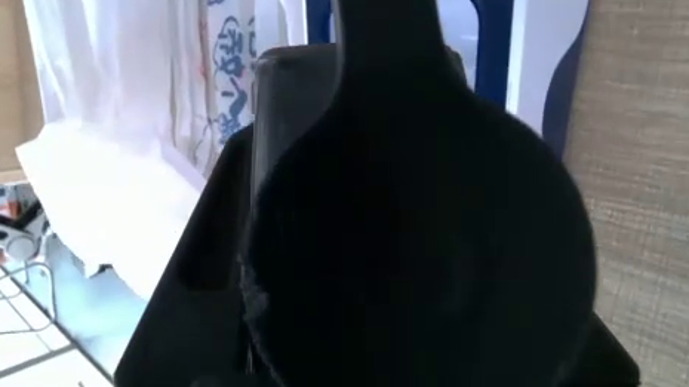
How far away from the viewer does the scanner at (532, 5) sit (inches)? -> 6.6
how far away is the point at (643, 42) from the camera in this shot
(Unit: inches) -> 7.5
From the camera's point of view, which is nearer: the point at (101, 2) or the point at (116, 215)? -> point at (116, 215)
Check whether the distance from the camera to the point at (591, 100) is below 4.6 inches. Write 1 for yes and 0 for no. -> 0
